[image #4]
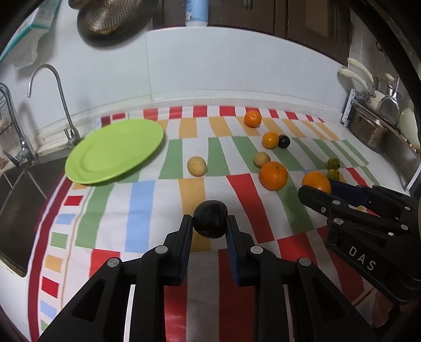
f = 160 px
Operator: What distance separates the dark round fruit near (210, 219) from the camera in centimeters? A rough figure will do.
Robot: about 11 centimeters
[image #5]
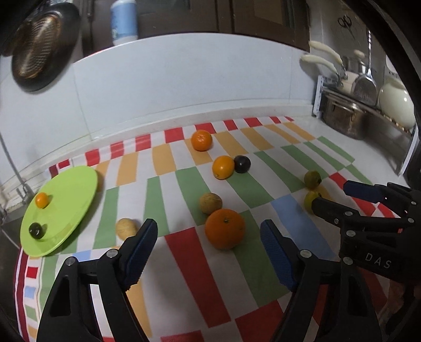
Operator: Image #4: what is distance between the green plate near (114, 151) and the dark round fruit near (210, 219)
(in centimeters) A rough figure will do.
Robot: about 26 centimeters
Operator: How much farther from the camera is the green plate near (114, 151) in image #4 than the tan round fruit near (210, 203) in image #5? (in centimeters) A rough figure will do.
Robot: 10 centimeters
